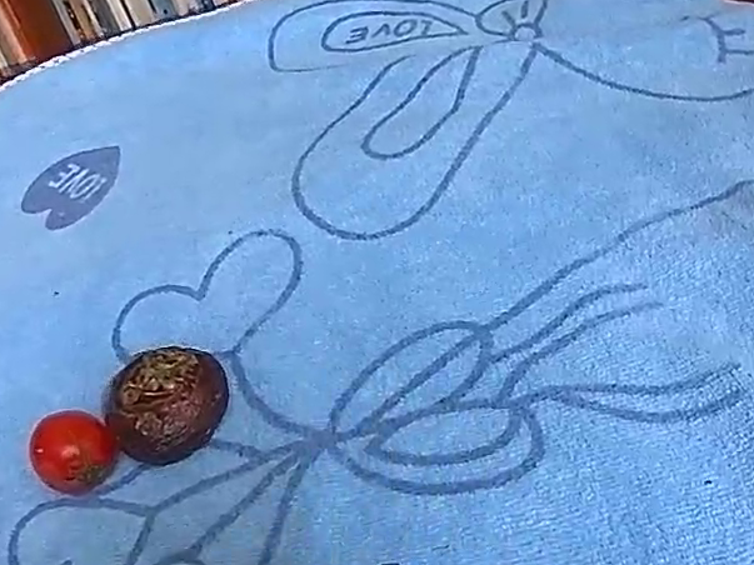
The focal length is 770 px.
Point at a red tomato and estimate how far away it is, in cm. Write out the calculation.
Position in the image: (71, 450)
Opposite edges: (52, 489), (90, 413)
Size in the image = √((90 − 52)² + (489 − 413)²) = 85 px
Physical size ≈ 2.7 cm
Distance from the camera = focal length × physical size ÷ size in the image = 770 × 2.7 ÷ 85 = 24.5 cm
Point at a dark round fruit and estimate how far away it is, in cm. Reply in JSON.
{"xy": [165, 403], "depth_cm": 22.8}
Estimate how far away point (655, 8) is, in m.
0.327
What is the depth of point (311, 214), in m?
0.298
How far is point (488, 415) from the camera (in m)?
0.206
